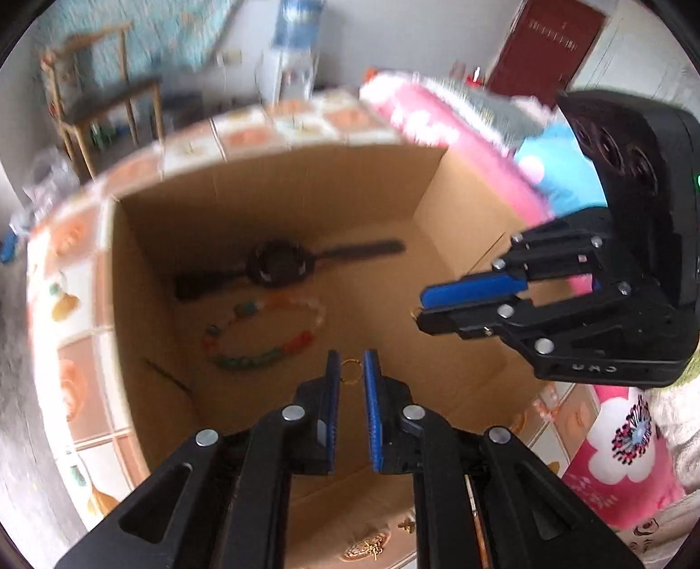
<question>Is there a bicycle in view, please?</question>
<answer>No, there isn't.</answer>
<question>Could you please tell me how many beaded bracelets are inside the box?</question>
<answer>There is one beaded bracelet inside the box.</answer>
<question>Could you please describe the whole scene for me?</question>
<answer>An open cardboard box sits on a surface covered with a tile-patterned print, and a black watch, a beaded bracelet and a small ring lie inside it. Black gripper fingers with blue pads reach in from the edges of the view. Behind the box are a wooden chair, a water dispenser and some colourful fabric items.</answer>
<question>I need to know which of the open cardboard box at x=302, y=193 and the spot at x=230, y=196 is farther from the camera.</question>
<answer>open cardboard box at x=302, y=193</answer>
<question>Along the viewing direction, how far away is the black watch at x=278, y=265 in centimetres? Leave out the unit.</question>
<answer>24.0</answer>
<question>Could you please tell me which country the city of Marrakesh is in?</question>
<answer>Morocco</answer>
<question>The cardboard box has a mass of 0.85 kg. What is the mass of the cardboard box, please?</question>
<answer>0.85 kg</answer>
